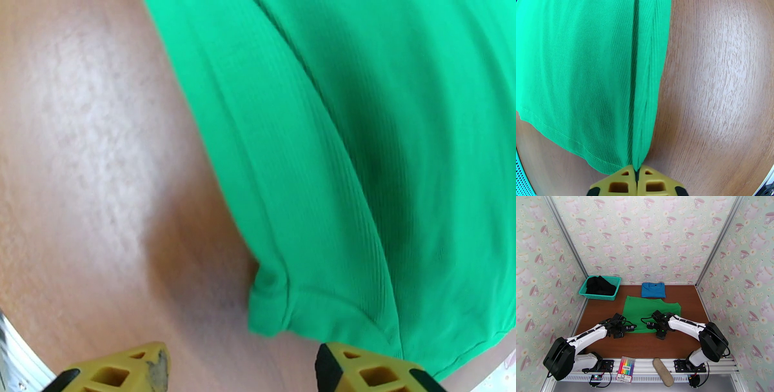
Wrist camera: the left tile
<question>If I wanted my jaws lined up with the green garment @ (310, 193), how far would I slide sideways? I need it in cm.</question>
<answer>right by 1.9 centimetres</answer>
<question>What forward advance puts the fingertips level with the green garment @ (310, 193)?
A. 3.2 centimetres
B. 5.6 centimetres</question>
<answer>A. 3.2 centimetres</answer>
